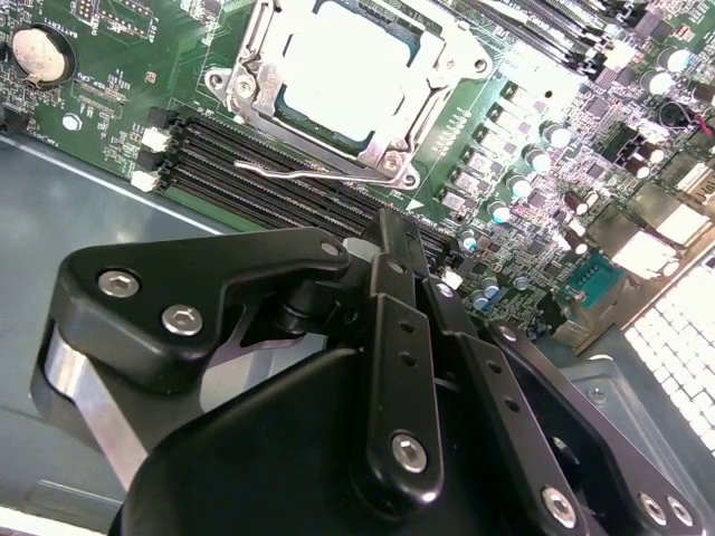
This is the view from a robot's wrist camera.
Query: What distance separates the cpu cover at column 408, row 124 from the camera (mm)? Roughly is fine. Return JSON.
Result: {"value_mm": 186}
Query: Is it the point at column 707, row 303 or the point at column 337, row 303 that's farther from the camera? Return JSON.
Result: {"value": "point at column 707, row 303"}
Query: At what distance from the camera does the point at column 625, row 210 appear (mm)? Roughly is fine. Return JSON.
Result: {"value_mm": 205}
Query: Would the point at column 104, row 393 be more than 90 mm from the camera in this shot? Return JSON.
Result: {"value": false}
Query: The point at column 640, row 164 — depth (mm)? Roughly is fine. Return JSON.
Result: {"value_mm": 188}
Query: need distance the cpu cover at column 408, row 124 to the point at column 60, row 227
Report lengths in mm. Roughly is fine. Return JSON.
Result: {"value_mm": 145}
